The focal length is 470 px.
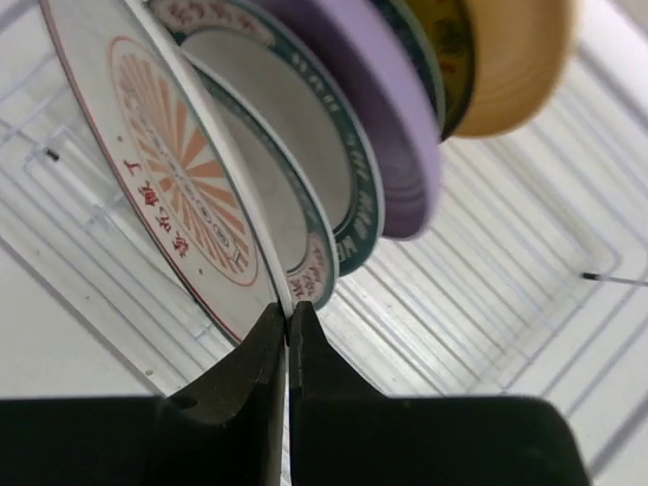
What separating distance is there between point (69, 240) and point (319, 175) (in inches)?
8.00

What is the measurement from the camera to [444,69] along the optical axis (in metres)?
0.27

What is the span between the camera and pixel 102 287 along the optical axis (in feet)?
1.09

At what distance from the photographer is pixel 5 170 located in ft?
1.08

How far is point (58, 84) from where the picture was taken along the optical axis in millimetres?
339

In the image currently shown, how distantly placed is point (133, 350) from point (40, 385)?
0.07 m

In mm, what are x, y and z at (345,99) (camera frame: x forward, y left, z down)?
(199, -9, -61)

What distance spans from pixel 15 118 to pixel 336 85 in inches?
10.65

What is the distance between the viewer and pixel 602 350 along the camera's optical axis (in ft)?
1.27

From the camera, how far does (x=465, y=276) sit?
373 millimetres

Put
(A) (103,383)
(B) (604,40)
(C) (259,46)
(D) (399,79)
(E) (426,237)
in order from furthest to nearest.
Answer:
(B) (604,40), (E) (426,237), (A) (103,383), (C) (259,46), (D) (399,79)

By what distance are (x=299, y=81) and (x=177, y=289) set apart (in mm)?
193

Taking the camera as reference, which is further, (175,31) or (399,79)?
(175,31)

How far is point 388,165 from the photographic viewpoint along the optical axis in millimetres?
213

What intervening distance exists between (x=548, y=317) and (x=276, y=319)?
324 mm

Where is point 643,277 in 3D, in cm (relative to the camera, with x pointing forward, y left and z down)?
(39.6, -26.8, 2.9)

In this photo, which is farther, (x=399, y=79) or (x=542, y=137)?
(x=542, y=137)

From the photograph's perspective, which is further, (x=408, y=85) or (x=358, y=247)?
(x=358, y=247)

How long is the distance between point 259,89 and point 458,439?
22.9 centimetres

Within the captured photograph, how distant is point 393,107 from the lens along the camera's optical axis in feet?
0.59

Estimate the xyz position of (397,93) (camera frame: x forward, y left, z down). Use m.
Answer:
(0.178, -0.027, -0.056)

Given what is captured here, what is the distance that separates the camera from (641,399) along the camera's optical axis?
389 millimetres

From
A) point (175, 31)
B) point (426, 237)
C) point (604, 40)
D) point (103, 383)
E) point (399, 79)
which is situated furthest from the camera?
point (604, 40)
